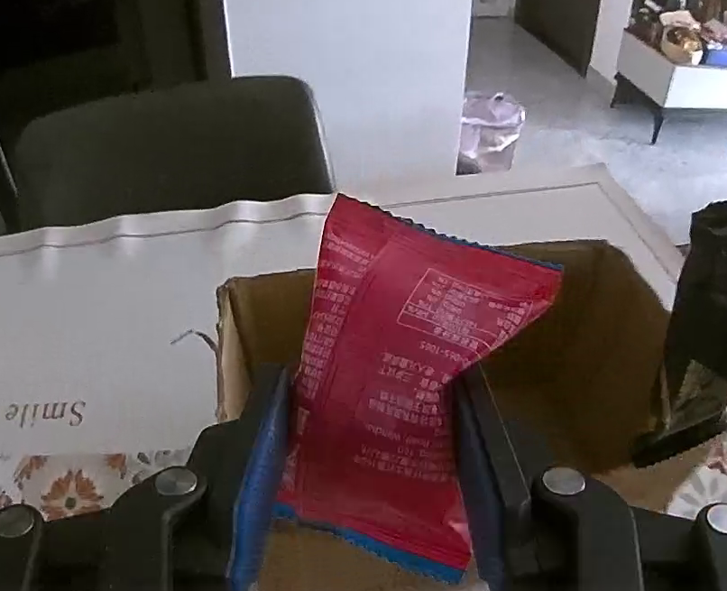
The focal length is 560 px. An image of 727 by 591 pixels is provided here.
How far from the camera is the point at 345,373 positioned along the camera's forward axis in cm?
11.4

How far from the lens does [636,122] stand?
7.304ft

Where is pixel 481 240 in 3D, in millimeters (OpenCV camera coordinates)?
(118, -54, 545)

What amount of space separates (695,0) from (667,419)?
261.3 centimetres

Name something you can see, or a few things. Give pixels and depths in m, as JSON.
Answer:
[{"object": "open cardboard box", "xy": [592, 347], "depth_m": 0.348}, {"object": "red snack packet", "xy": [402, 383], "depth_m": 0.112}]

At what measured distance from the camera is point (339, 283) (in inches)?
4.81

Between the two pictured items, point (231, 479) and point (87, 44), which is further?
point (87, 44)

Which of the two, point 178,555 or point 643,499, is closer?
point 178,555

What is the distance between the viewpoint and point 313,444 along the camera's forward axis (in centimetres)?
11.3

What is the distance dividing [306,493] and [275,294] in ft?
0.623

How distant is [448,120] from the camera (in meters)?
1.442

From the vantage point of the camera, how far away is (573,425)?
375 millimetres

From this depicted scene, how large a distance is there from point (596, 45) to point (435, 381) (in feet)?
9.220

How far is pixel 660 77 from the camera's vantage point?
6.228 ft

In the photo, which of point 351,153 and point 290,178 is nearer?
point 290,178

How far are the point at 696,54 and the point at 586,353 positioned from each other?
2.068 meters

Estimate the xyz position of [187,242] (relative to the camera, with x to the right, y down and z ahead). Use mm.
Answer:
(-181, -52, 546)

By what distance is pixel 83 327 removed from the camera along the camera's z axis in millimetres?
464
